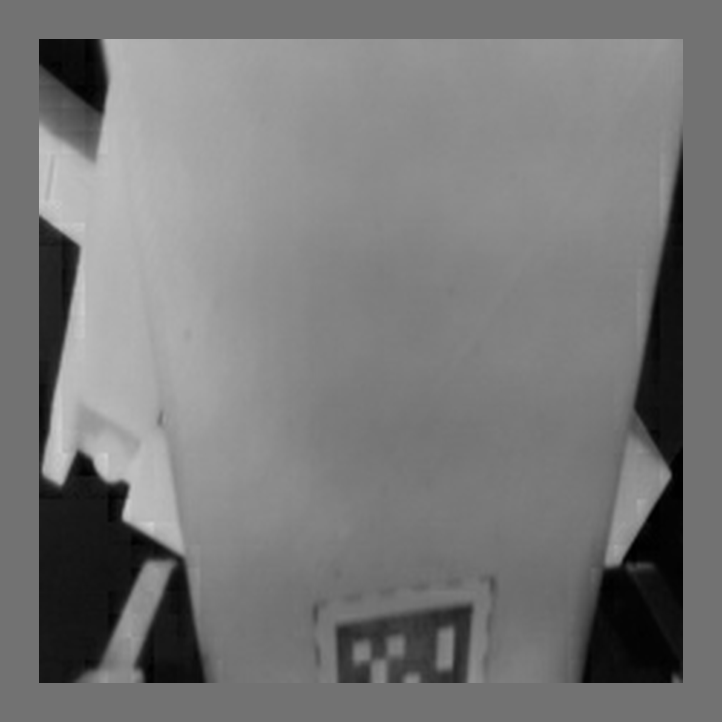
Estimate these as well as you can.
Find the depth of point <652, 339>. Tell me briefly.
Depth: 25.9 centimeters.
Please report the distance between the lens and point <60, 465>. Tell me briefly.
The camera is 9.1 centimeters from point <60, 465>.
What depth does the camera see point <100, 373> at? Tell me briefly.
Around 9.0 centimeters.
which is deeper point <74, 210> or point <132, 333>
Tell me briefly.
Farther: point <74, 210>
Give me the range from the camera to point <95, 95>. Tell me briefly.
18.9 centimeters.
